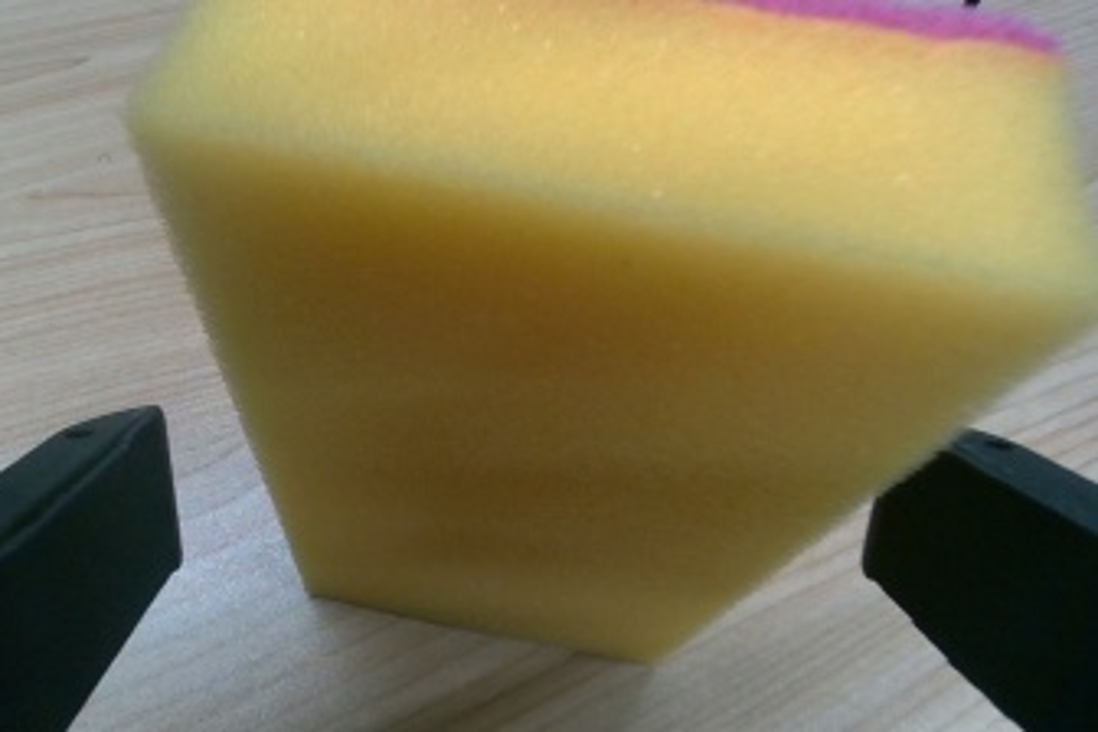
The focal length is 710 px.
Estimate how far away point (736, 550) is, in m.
0.09
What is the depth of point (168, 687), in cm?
13.0
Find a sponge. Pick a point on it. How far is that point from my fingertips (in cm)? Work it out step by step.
Where the fingertips would meet: at (508, 439), depth ≈ 11.4 cm
Sponge: at (632, 256), depth ≈ 5.1 cm
Ahead = object depth - fingertip depth = 5.1 - 11.4 = -6.3 cm
Right of the fingertips ≈ 0.4 cm
Down from the fingertips ≈ -1.7 cm
Distance = √(ahead² + right² + down²) = √((-6.3)² + 0.4² + (-1.7)²) = 6.5 cm
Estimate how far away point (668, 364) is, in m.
0.06
